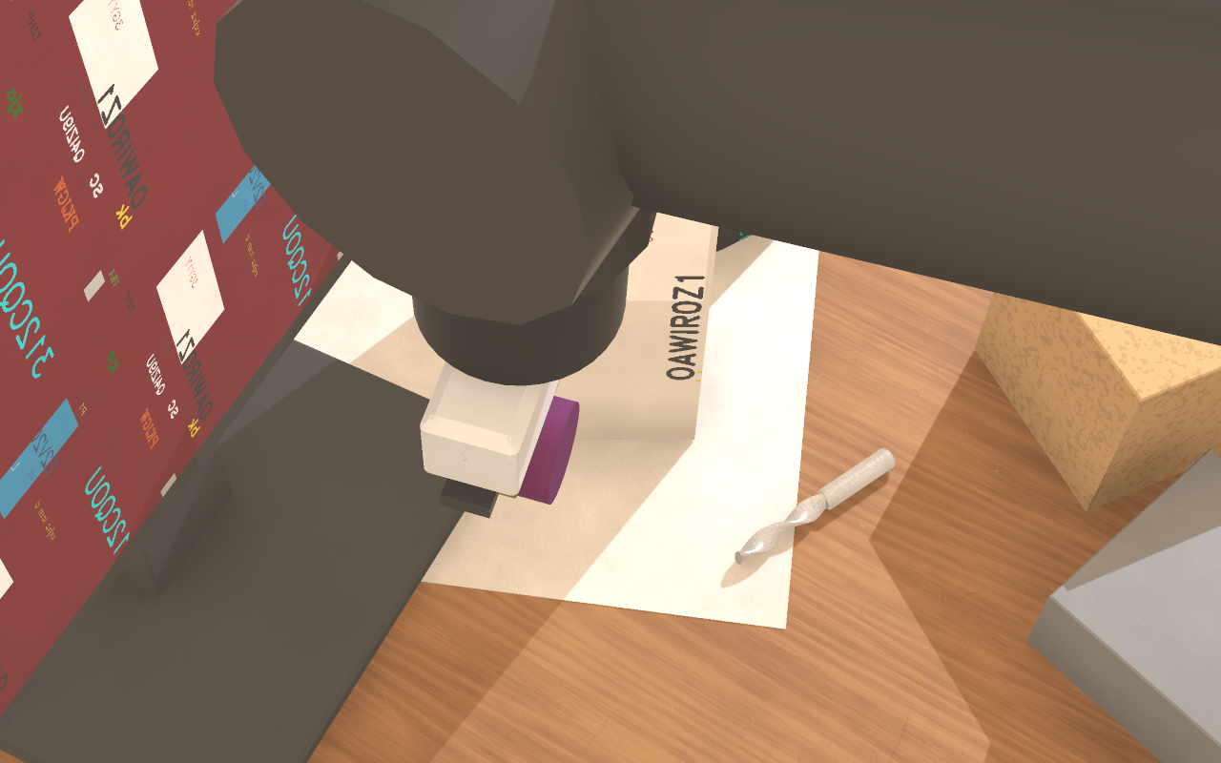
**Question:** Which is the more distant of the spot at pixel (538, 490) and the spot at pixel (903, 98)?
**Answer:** spot at pixel (538, 490)

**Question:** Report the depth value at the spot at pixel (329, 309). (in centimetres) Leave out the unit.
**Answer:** 83.0

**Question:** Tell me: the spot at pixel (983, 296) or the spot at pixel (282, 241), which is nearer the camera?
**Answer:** spot at pixel (282, 241)

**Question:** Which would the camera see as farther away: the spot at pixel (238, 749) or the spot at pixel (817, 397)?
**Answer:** spot at pixel (817, 397)

